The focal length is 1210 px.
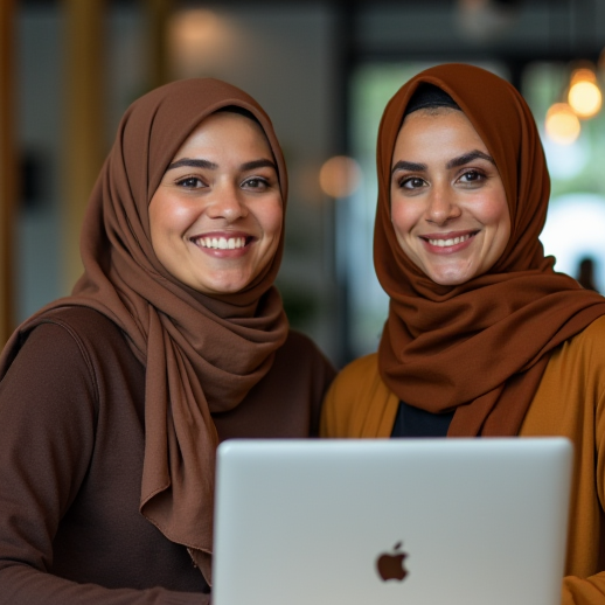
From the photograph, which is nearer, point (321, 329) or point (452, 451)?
point (452, 451)

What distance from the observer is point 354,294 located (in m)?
9.62

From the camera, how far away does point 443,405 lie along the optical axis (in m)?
2.11

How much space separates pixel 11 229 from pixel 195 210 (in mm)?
3300

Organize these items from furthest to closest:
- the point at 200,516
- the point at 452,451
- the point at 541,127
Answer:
1. the point at 541,127
2. the point at 200,516
3. the point at 452,451

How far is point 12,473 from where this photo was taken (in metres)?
1.77

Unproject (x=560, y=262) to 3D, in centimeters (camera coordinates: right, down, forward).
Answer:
(202, -32, 947)

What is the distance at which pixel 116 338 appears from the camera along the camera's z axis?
203 centimetres

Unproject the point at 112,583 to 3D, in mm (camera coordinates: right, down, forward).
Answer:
(-306, 452, 1944)

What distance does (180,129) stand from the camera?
2110mm

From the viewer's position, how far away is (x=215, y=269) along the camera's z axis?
6.93ft

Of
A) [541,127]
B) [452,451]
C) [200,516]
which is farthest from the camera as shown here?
[541,127]

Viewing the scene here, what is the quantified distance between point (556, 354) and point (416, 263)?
0.35 metres

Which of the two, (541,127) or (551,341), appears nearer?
(551,341)

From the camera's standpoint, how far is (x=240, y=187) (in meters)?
2.17

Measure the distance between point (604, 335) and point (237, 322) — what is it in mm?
648

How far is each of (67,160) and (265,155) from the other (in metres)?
6.07

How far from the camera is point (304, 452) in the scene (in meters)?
1.41

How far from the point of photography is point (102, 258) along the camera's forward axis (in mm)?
2261

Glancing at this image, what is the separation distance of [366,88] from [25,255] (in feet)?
9.97

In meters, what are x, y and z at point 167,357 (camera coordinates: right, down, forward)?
(-0.23, 0.09, 2.03)

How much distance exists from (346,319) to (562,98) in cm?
339

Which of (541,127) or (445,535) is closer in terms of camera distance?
(445,535)
